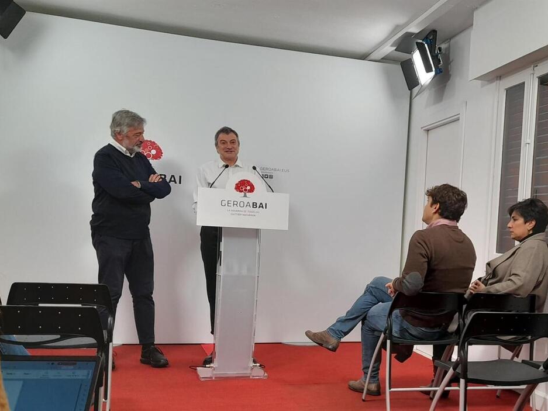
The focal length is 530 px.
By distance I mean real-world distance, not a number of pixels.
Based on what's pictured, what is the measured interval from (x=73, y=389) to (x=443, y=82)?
4.63m

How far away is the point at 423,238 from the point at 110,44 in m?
3.31

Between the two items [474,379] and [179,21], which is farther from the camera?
[179,21]

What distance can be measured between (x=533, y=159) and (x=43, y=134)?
158 inches

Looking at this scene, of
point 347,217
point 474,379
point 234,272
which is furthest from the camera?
point 347,217

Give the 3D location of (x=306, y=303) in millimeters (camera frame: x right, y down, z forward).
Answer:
(322, 976, 5282)

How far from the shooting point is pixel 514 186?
4.06 m

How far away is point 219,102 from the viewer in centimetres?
509

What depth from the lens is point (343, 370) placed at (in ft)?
13.9

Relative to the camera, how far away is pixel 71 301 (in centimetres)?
280

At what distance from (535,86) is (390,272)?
2.37 metres

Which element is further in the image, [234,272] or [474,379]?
[234,272]

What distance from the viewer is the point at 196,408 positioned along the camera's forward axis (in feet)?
10.5

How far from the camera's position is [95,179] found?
13.2 ft

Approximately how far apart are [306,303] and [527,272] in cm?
241

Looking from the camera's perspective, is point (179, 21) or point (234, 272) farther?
point (179, 21)

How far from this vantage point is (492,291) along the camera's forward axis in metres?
3.36

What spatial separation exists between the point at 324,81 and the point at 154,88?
170 cm

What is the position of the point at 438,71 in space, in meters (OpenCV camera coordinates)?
(1.57, -1.28, 5.04)

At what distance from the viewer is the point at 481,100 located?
14.7 feet

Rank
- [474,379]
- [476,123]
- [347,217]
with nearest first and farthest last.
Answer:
[474,379] < [476,123] < [347,217]

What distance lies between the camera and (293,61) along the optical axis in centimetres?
529

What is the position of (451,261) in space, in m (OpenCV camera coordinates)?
(1.12, 0.35, 3.35)
